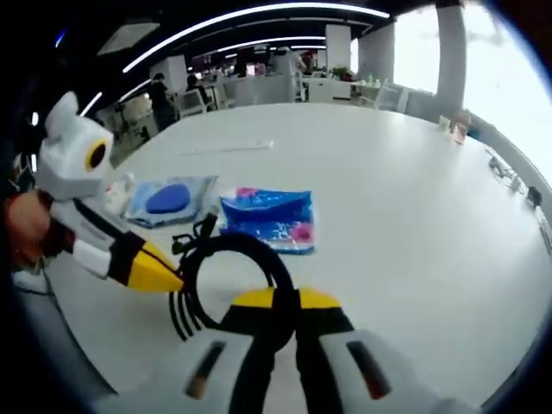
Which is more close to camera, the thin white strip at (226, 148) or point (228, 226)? point (228, 226)
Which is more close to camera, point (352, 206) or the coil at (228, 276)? the coil at (228, 276)
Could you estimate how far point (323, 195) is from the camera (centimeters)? around 28.9 cm
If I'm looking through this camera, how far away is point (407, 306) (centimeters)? around 14.6 cm
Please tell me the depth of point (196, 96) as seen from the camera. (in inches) around 82.3 in
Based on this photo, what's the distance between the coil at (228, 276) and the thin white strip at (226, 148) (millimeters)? around 367 mm
